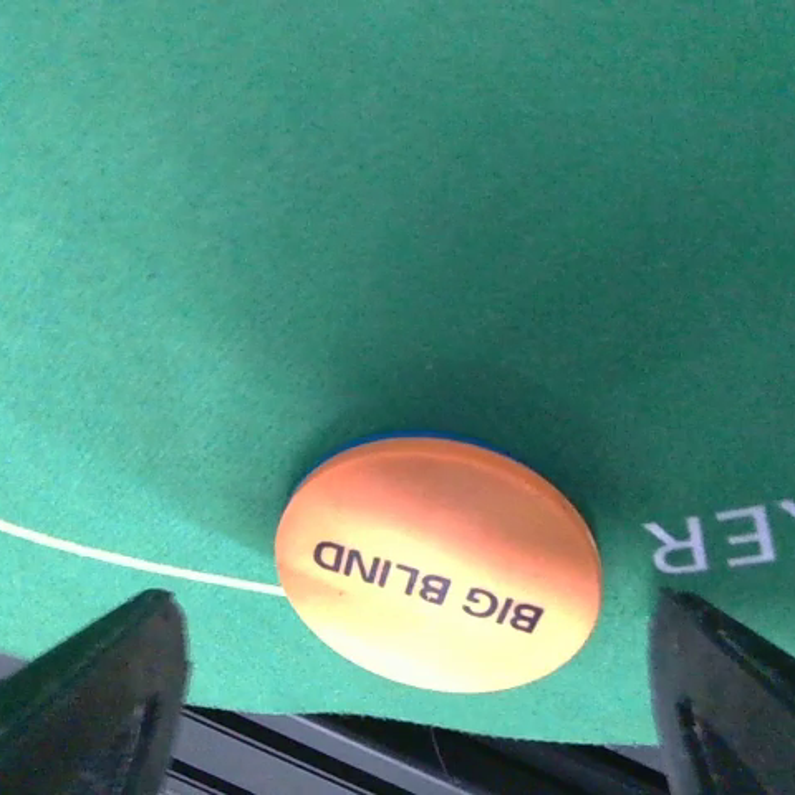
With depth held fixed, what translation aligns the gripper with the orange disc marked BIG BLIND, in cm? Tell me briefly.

0.3 centimeters right and 1.1 centimeters up, roughly.

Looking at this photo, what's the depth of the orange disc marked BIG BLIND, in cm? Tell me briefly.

Roughly 9.3 centimeters from the viewpoint.

